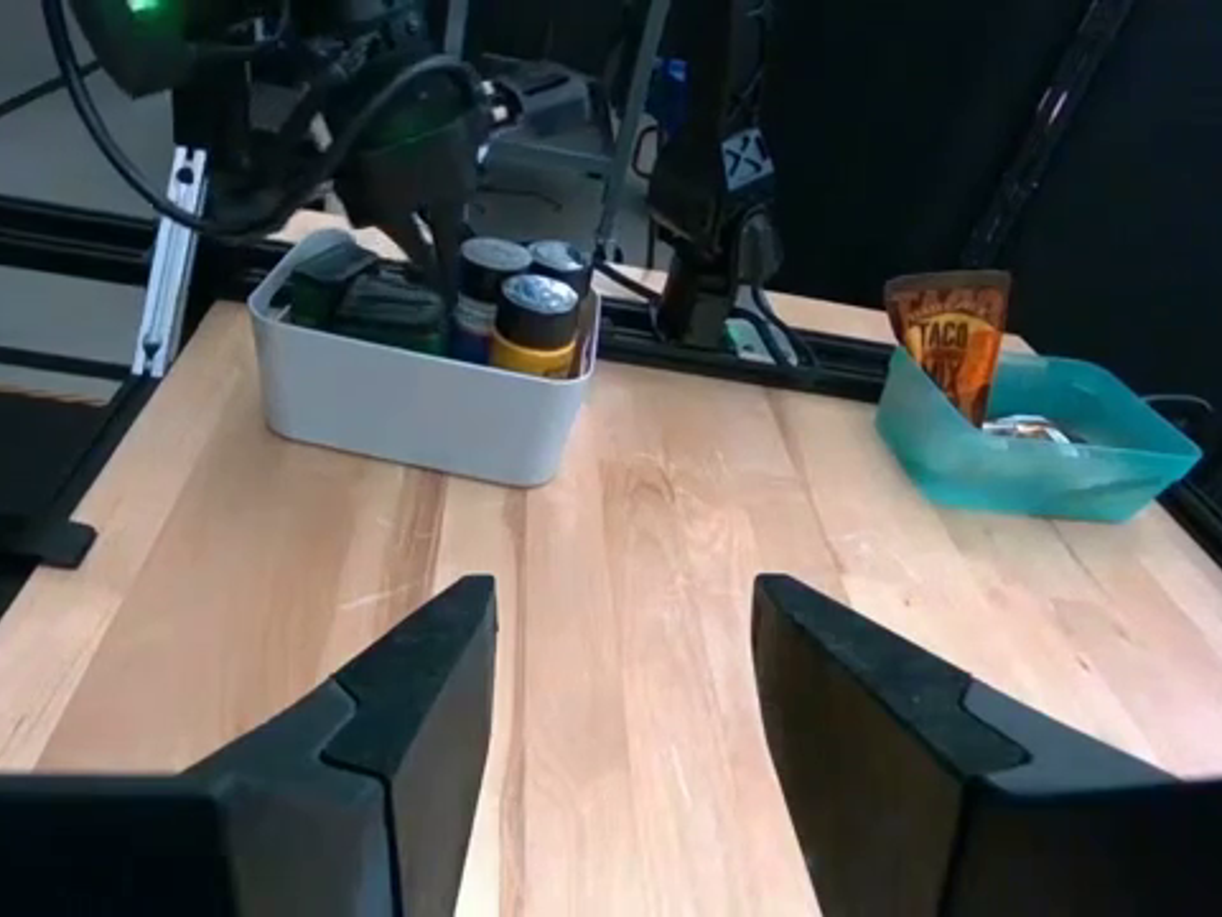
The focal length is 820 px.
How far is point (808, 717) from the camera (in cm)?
8.6
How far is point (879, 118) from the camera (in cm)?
126.3
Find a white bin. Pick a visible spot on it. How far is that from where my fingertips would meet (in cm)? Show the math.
Where the fingertips would meet: at (625, 602), depth ≈ 10.9 cm
White bin: at (372, 398), depth ≈ 45.8 cm
Ahead = object depth - fingertip depth = 45.8 - 10.9 = 34.9 cm
Right of the fingertips ≈ -10.7 cm
Down from the fingertips ≈ -5.4 cm
Distance = √(ahead² + right² + down²) = √(34.9² + (-10.7)² + (-5.4)²) = 36.9 cm
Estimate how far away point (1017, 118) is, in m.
1.169
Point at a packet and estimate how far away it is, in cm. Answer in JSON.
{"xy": [950, 306], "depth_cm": 56.8}
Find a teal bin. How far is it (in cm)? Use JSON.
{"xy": [1090, 480], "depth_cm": 55.4}
